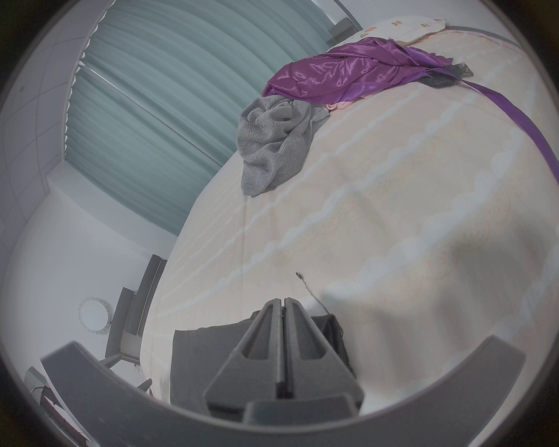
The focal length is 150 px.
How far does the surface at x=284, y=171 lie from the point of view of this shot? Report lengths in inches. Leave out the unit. 8
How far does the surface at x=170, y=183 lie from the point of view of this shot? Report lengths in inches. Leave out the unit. 63
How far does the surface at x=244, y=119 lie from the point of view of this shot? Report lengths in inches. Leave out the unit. 9
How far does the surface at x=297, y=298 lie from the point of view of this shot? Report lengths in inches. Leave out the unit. 5
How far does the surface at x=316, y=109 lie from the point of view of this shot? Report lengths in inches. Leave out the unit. 10
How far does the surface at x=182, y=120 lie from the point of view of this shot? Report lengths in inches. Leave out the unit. 44
